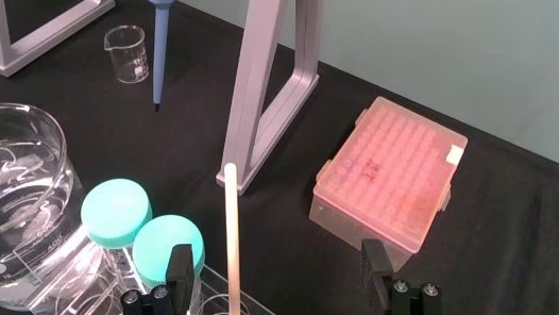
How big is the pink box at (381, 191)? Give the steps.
Actual size: about 12.5 cm
Edge pixels: (349, 243), (426, 119)
Size in pixels = sqrt((426 - 349)^2 + (243 - 119)^2) = 146 px
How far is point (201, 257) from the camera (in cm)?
20.2
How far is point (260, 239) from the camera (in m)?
0.335
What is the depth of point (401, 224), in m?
0.294
